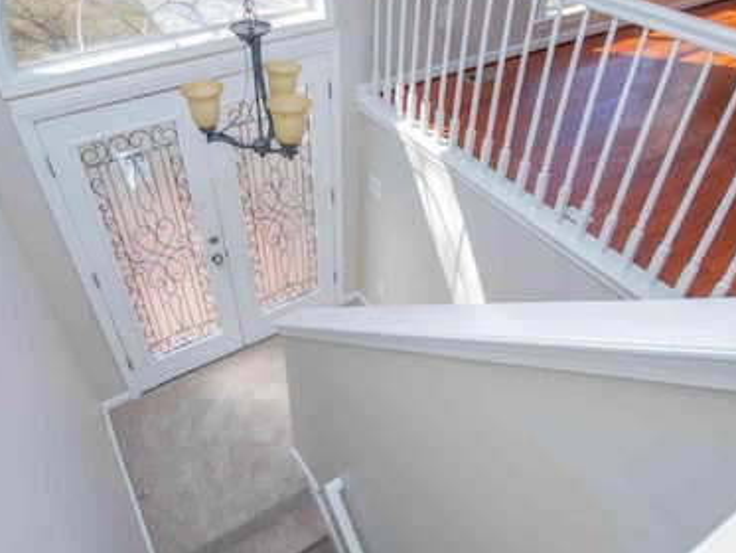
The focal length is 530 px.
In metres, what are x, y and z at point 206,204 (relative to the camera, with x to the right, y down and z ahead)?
(-1.04, -0.46, 3.27)

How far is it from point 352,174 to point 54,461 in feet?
8.77

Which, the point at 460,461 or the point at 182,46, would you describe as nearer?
the point at 460,461

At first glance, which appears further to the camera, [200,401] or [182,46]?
[200,401]

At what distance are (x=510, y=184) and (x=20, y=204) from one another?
8.28ft

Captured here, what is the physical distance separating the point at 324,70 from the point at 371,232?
1260 millimetres

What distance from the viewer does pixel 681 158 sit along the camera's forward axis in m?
2.63

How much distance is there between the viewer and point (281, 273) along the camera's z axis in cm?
400

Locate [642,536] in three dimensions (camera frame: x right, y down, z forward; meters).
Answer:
(0.43, 0.41, 0.90)

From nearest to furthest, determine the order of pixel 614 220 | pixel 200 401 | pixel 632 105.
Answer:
pixel 614 220 → pixel 632 105 → pixel 200 401

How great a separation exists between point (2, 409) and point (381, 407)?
3.59 feet

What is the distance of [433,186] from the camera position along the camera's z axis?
3.08m

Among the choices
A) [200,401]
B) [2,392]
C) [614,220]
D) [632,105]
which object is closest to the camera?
[2,392]

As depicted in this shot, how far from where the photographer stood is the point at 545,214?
2405 millimetres

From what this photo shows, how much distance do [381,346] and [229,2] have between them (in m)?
2.26

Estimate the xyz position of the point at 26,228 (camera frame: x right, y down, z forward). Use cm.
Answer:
(-187, -27, 276)

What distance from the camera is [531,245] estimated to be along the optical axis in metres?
2.49

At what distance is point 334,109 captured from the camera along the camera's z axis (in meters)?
3.42

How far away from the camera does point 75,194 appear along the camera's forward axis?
280cm

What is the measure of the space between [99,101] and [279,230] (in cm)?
151

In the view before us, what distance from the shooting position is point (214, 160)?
3169mm

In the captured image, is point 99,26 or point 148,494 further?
point 148,494

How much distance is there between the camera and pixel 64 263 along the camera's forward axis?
2.97 m
